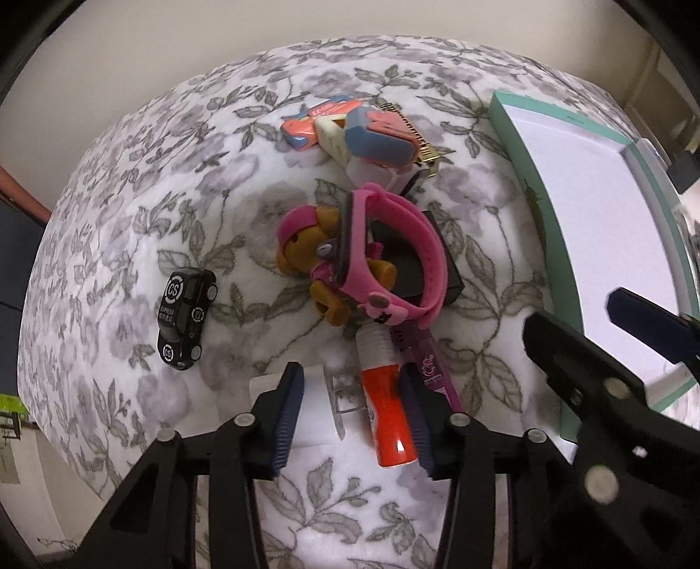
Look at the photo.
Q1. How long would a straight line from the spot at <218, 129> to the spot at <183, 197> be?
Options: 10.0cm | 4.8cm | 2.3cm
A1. 10.0cm

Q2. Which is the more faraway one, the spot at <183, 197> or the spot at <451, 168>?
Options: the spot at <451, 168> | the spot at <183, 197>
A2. the spot at <183, 197>

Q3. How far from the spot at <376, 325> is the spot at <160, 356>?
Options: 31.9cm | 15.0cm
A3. 15.0cm

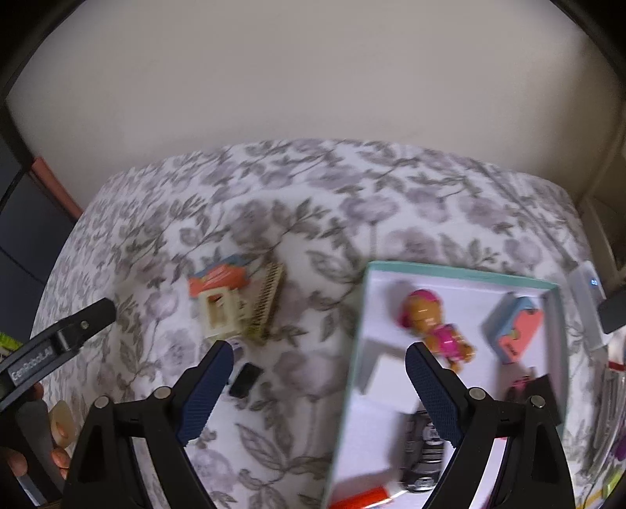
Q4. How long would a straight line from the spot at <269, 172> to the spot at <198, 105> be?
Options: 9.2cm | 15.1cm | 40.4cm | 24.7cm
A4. 24.7cm

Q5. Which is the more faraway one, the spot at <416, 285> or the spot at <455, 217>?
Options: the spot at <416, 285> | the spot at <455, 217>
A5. the spot at <455, 217>

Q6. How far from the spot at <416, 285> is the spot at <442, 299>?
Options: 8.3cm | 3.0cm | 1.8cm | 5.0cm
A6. 3.0cm

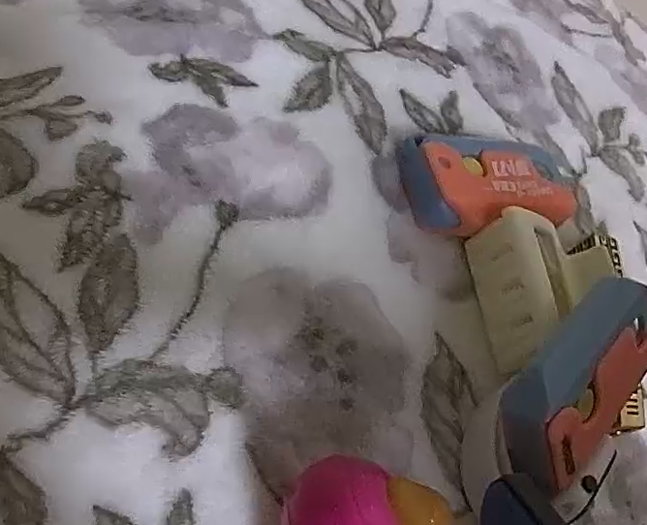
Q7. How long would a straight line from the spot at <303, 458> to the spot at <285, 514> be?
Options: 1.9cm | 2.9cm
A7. 2.9cm

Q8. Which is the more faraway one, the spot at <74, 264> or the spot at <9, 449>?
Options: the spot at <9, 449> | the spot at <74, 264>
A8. the spot at <74, 264>

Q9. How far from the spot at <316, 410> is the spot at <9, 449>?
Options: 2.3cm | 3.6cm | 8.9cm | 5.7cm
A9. 8.9cm

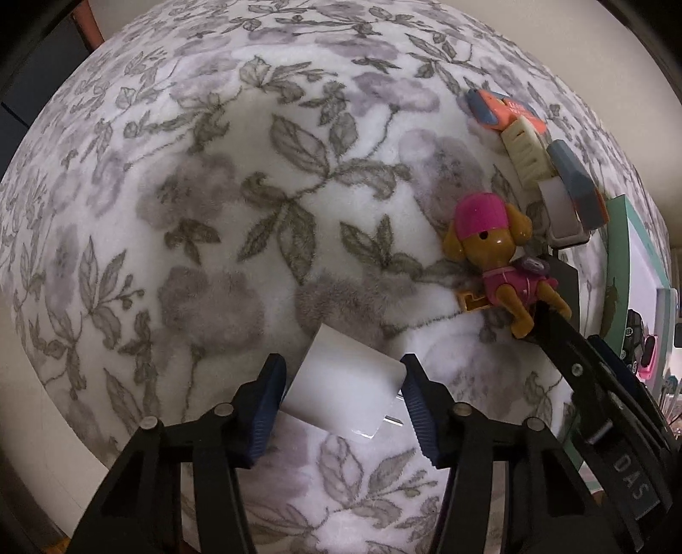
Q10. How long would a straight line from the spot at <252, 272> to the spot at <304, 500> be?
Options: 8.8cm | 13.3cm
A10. 13.3cm

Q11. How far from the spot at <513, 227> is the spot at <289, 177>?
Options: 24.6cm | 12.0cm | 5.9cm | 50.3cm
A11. 12.0cm

